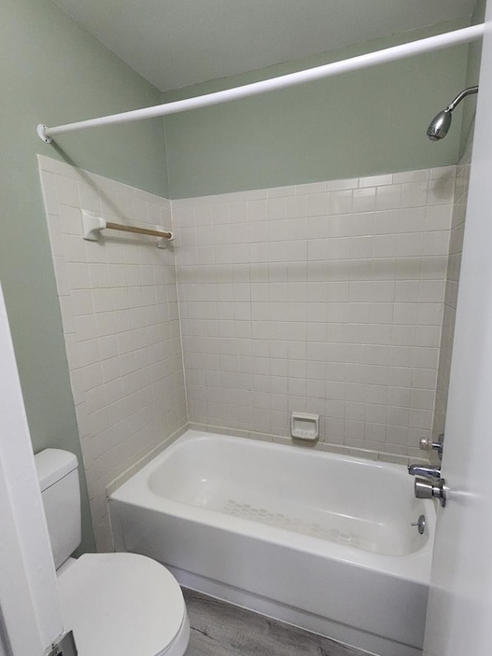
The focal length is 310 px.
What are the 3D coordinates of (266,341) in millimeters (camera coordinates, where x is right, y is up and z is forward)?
(129, -84, 1871)

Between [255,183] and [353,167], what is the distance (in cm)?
52

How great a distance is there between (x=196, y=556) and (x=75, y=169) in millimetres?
1754

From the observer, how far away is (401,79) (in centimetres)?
145

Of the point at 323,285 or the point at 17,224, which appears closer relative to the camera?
the point at 17,224

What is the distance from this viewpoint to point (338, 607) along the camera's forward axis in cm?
113

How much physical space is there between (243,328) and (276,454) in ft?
2.62

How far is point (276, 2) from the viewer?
1.29 meters

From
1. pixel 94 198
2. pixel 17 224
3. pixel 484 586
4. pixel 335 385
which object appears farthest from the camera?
pixel 335 385

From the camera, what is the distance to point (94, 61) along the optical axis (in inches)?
57.3

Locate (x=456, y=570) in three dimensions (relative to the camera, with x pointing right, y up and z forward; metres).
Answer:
(0.39, -0.44, 0.54)

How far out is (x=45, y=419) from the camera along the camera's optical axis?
1240mm

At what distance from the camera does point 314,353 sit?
5.82 feet

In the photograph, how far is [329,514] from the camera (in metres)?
1.71

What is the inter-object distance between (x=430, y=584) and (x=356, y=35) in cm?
212

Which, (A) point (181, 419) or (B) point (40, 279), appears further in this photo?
(A) point (181, 419)

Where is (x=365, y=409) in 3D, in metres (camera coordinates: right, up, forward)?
(0.67, -0.46, 1.70)

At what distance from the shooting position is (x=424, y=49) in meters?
0.78

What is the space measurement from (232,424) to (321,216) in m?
1.36

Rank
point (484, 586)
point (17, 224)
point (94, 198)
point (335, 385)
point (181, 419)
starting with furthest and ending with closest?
point (181, 419), point (335, 385), point (94, 198), point (17, 224), point (484, 586)

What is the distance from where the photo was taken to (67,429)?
133cm

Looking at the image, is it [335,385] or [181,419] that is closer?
[335,385]

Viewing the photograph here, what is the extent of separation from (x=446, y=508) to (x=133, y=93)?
2126 mm
